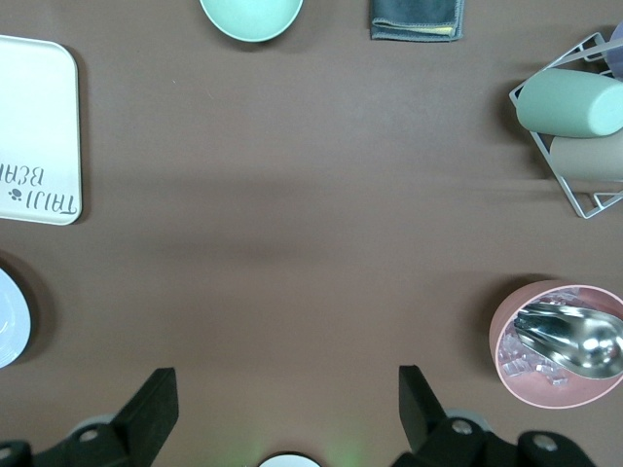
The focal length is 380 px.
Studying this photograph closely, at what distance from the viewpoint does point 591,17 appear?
19.89 inches

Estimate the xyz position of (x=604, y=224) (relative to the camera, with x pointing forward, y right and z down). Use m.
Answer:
(0.574, 0.447, -0.017)

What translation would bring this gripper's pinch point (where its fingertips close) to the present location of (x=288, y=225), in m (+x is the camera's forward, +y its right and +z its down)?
(0.425, -0.029, -0.075)

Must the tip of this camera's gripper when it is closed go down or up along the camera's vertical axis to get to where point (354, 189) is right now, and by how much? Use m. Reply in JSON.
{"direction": "up", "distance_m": 0.129}

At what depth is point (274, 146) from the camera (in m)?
0.559

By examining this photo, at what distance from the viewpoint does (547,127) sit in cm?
45.7

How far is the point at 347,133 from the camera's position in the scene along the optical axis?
0.552 m

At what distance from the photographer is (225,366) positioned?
652 mm

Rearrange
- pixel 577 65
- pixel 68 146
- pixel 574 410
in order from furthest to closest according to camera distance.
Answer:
pixel 574 410 > pixel 68 146 > pixel 577 65

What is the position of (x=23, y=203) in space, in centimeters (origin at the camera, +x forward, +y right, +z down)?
(58.7, -45.6, -4.9)

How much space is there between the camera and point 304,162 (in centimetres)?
56.4

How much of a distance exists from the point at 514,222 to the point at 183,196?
0.512 m

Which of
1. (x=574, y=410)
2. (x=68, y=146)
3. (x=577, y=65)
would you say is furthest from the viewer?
(x=574, y=410)

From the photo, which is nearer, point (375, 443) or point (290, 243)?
point (290, 243)

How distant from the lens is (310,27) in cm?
51.9

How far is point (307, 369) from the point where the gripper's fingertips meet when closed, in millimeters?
515

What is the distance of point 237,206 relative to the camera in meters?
0.583

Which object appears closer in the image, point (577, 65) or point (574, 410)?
point (577, 65)

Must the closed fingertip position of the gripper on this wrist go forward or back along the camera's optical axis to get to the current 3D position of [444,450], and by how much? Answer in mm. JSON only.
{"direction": "back", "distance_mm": 70}

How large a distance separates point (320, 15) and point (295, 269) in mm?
371

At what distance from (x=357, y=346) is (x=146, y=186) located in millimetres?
429

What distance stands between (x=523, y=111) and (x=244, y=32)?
38.0 cm

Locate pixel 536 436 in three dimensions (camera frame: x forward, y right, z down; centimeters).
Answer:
(9.8, 5.9, 5.3)

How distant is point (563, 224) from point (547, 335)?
171 millimetres

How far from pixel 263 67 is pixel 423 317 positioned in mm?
461

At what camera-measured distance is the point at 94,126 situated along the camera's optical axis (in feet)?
1.833

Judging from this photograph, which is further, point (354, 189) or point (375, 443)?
point (375, 443)
